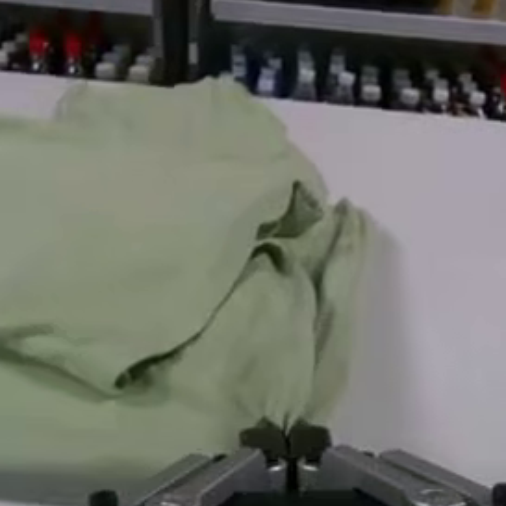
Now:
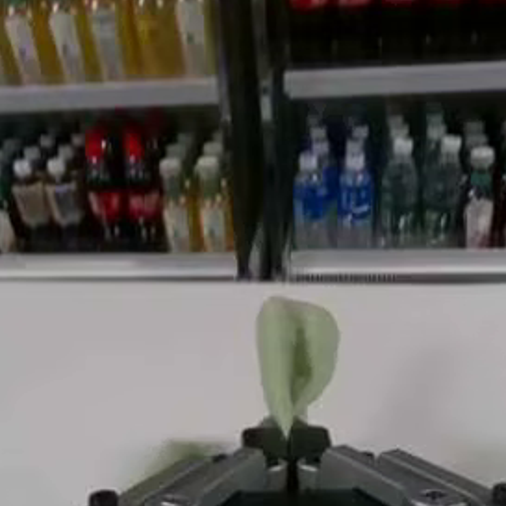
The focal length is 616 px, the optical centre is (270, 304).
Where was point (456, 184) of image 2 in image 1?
hidden
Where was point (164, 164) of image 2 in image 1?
[99, 66]
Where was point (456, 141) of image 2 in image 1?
[351, 76]
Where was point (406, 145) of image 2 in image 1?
[310, 74]
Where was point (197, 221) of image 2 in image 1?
hidden
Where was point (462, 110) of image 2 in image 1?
[363, 58]
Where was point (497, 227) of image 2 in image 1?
hidden
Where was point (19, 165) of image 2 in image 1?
out of view
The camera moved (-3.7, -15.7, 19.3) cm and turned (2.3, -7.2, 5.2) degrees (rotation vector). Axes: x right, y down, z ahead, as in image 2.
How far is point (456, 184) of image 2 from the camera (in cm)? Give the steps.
In image 1: hidden, so can't triangulate
Depth by eye ≈ 106.9 cm
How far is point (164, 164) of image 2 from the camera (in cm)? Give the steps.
In image 1: (99, 66)
Lens distortion: small
Without the rotation = (99, 66) rotated by (-2.3, 7.2, -5.2) degrees = (163, 112)
Disparity in y = 112 - 164 = -52 px
Pixels from centre = 112 - 304 = -192 px
Depth = (focal length × move down - pixels from centre × move ahead) / disparity = (616 × (-15.7) - (-192) × 19.3) / (-52) = (-9671.2 - (-3705.6)) / (-52) = -5965.6 / (-52) = 114.7 cm
